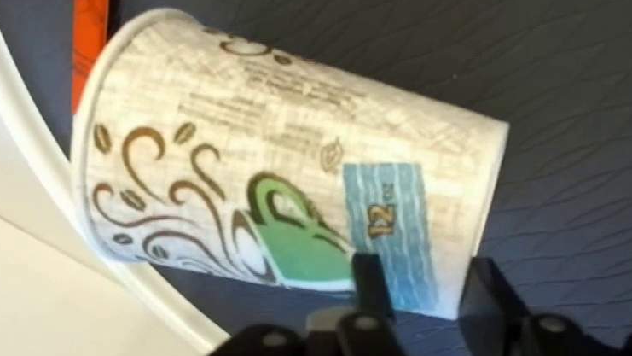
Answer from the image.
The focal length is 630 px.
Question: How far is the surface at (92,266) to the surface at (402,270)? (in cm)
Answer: My estimate is 26.4 centimeters.

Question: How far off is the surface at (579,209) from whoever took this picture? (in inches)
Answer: 8.1 inches, roughly.

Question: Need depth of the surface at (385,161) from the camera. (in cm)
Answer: 15.4 centimeters or so.

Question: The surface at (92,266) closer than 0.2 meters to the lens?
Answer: no

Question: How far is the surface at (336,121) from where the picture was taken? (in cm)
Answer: 15.8 centimeters, roughly.

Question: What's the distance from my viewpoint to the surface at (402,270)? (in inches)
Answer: 6.3 inches from the camera.

